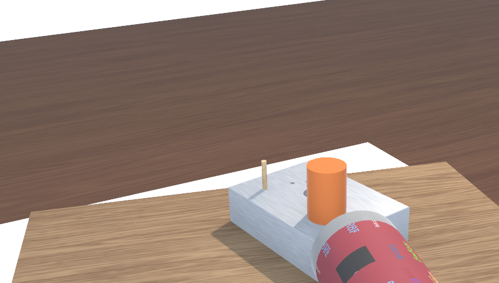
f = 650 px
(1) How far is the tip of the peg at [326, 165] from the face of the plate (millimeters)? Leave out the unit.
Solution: 45
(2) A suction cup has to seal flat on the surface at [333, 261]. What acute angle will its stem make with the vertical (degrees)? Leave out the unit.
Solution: 56
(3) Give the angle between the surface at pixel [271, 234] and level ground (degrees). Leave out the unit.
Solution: 90
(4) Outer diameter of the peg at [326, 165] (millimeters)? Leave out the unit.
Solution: 32
